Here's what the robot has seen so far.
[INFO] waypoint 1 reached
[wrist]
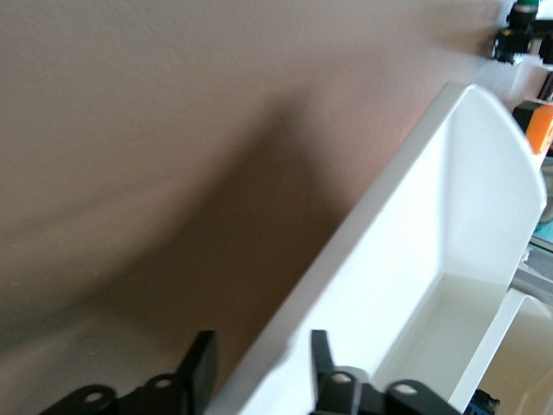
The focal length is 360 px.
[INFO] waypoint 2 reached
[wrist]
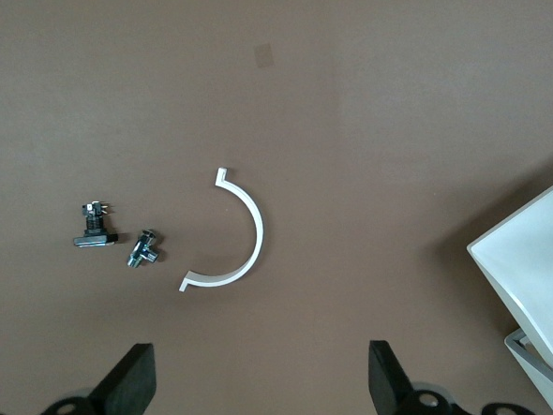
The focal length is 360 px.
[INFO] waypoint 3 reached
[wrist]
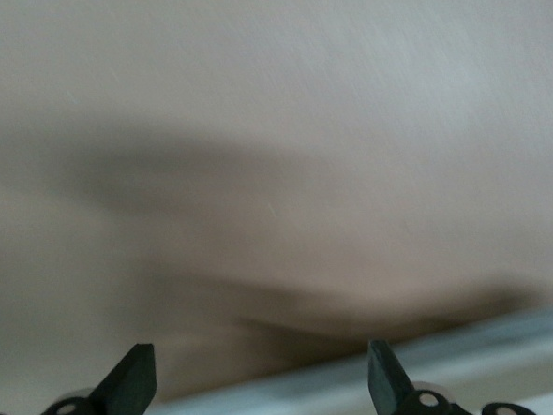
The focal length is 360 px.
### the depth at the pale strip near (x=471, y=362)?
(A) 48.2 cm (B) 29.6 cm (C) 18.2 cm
(C) 18.2 cm

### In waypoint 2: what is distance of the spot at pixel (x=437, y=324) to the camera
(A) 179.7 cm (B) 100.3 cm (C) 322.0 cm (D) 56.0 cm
(D) 56.0 cm

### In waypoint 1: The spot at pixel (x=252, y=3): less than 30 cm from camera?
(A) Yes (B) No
(A) Yes

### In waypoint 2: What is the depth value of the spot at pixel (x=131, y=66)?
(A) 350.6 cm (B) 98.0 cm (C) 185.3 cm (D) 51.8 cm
(D) 51.8 cm

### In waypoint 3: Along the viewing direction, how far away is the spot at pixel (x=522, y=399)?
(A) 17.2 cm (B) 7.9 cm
(A) 17.2 cm

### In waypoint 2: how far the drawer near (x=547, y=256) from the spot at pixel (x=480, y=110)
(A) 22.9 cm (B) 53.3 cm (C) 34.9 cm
(A) 22.9 cm

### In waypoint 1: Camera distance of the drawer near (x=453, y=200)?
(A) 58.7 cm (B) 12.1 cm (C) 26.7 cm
(C) 26.7 cm

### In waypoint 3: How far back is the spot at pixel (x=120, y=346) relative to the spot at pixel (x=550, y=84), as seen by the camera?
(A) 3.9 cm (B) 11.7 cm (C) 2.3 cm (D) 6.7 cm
(A) 3.9 cm

